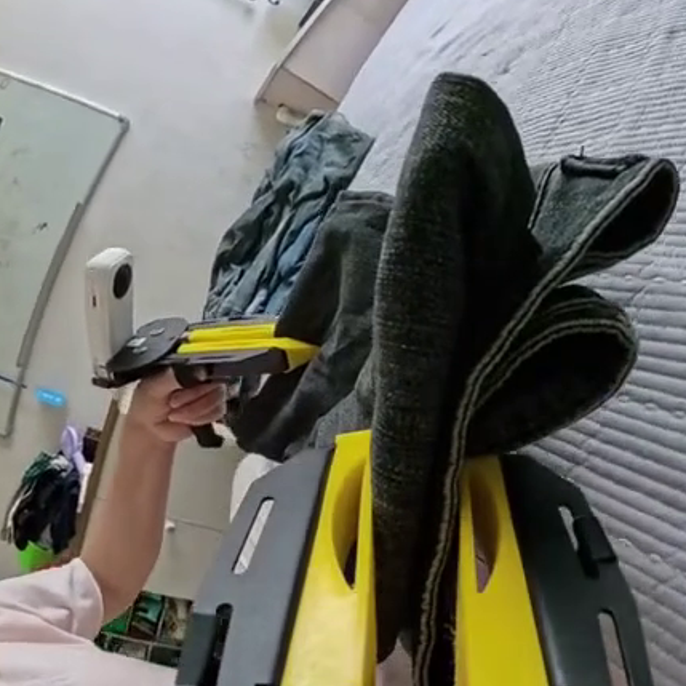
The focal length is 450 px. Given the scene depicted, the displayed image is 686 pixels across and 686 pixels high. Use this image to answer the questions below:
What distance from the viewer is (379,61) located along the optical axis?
1.31 meters

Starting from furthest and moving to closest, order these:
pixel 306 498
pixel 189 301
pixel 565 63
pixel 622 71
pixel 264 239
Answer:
pixel 189 301, pixel 264 239, pixel 565 63, pixel 622 71, pixel 306 498

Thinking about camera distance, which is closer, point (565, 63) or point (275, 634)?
point (275, 634)

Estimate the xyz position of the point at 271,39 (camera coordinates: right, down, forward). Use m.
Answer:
(-0.372, -1.397, 1.853)

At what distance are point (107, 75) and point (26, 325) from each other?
1.08 metres

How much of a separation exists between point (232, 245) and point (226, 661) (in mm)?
1130

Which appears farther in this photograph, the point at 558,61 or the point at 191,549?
the point at 191,549

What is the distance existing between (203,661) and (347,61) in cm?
197.8

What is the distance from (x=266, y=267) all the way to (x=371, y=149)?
32.9cm

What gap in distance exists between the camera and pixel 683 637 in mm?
125

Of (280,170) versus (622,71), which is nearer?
(622,71)

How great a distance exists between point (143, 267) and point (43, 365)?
571 mm

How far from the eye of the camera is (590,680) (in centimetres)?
4.7

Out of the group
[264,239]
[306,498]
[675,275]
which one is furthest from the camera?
[264,239]

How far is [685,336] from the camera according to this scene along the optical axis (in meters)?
0.19

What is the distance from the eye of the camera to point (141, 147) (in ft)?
5.73

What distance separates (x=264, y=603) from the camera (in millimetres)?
67

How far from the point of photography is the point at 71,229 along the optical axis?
1680 mm

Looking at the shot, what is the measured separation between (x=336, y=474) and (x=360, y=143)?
37.82 inches

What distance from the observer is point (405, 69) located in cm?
102.0

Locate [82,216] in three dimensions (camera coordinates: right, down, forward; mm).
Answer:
(-1071, -544, 1692)

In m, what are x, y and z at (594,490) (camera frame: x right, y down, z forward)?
(0.129, 0.073, 0.198)

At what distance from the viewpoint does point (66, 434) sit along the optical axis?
5.319 ft
